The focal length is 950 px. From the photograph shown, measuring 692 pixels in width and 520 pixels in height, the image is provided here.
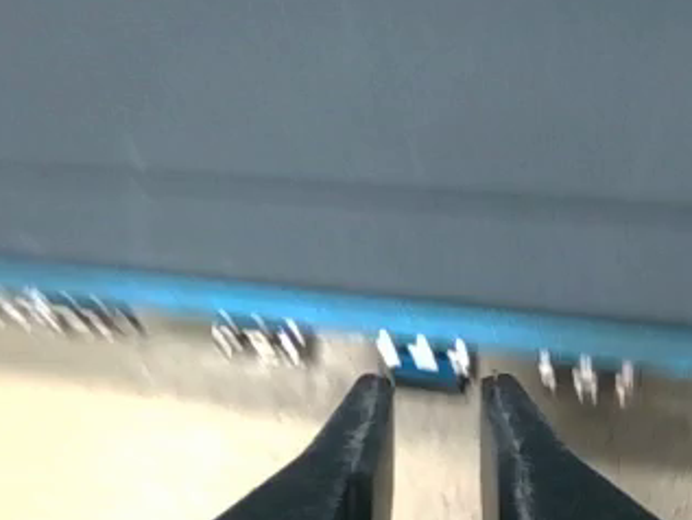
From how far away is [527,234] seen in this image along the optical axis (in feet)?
0.447

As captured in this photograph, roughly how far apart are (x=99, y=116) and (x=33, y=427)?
0.273 ft

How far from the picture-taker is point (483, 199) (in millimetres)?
140

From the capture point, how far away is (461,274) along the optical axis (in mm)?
140

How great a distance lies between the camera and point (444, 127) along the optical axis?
0.144 metres

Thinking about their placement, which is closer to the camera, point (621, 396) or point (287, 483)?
point (287, 483)

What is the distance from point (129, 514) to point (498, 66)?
12.4 cm

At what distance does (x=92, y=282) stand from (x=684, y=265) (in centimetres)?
9.5

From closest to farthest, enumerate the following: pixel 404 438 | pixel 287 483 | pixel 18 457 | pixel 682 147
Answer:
1. pixel 287 483
2. pixel 682 147
3. pixel 404 438
4. pixel 18 457

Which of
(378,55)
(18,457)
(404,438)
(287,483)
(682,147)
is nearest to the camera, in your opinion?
(287,483)

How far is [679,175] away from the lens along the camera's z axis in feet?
0.422

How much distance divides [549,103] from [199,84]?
0.194ft

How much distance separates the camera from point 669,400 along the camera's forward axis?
164 millimetres

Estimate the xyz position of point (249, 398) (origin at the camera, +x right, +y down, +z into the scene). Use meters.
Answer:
(-0.019, 0.029, 0.197)

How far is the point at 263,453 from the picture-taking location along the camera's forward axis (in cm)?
19.5

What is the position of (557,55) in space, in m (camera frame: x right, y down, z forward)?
(0.031, -0.030, 0.138)

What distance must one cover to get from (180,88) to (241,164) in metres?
0.018

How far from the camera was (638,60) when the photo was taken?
5.25 inches

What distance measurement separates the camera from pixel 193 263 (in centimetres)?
15.7

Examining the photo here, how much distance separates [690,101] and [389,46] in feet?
0.155

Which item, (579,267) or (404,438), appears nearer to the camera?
(579,267)

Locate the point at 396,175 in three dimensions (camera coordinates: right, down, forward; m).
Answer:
(0.008, -0.013, 0.146)

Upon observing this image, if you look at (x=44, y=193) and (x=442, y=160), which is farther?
(x=44, y=193)
